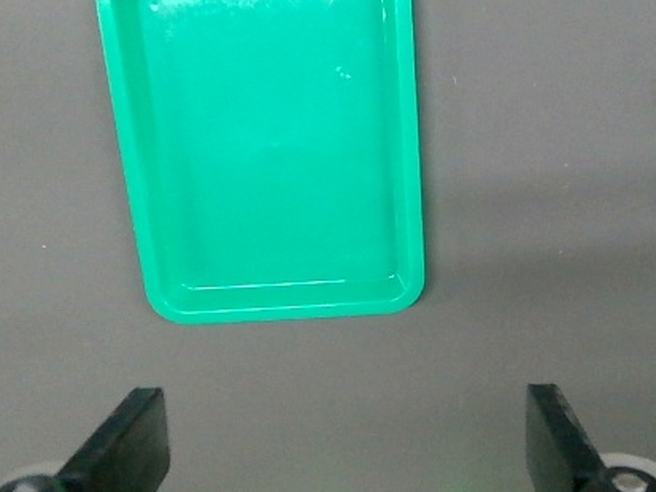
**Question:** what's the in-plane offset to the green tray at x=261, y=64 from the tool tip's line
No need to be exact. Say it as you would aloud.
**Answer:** one hundred four millimetres to the left, then one hundred forty-four millimetres up

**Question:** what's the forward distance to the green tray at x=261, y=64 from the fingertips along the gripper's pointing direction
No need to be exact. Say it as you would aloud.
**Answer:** four hundred three millimetres

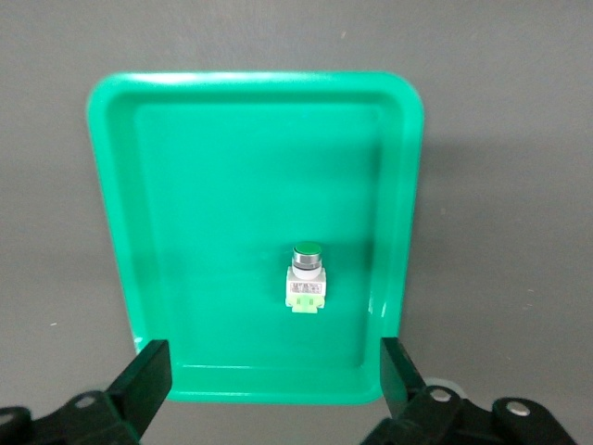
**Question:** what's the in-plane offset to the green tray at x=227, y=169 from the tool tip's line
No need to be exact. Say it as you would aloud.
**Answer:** fifty-four millimetres to the left, then ninety-nine millimetres up

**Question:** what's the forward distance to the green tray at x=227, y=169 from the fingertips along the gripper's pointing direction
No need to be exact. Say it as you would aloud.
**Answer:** one hundred sixty-five millimetres

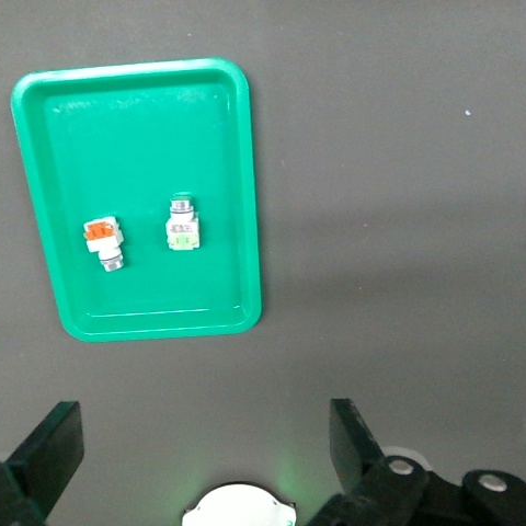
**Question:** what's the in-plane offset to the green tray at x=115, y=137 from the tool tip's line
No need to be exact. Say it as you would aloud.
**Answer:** one hundred thirty-two millimetres to the left, then one hundred eighty-seven millimetres up

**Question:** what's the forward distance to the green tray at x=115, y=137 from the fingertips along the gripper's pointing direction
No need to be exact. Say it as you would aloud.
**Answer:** three hundred fifty-eight millimetres

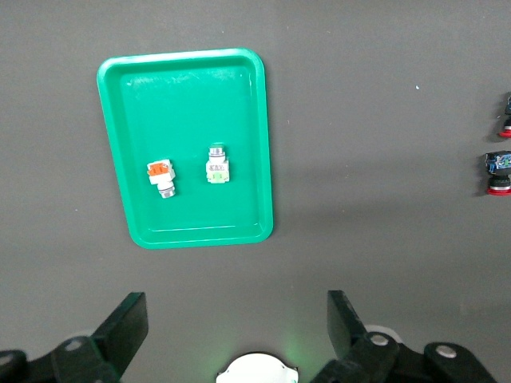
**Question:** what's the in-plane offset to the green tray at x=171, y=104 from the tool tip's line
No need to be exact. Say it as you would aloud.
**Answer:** one hundred thirty-seven millimetres to the left, then one hundred eighty-three millimetres up

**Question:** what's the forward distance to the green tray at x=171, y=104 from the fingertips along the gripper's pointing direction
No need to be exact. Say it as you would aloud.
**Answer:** three hundred seventy-four millimetres

